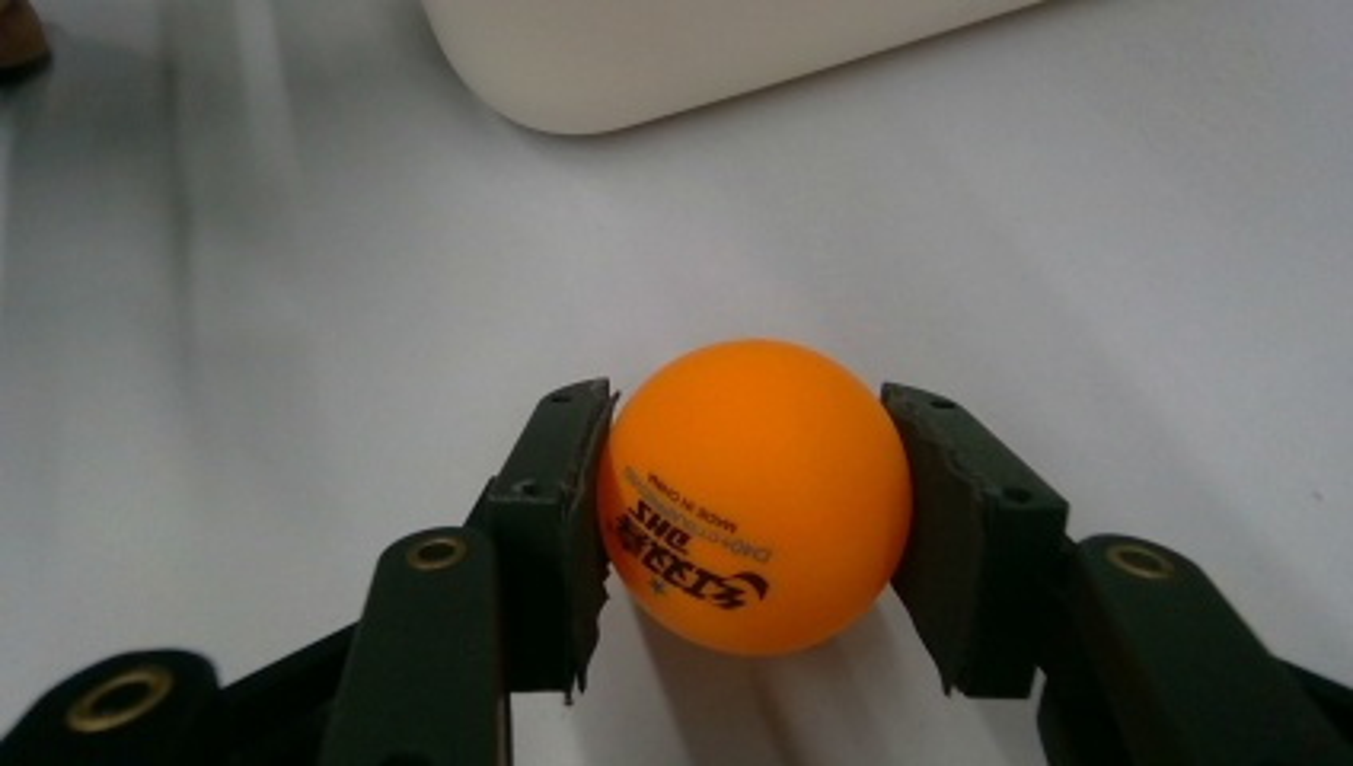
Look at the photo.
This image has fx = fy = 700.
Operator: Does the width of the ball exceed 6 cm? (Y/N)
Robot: N.
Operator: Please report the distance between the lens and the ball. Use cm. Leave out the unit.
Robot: 6.2
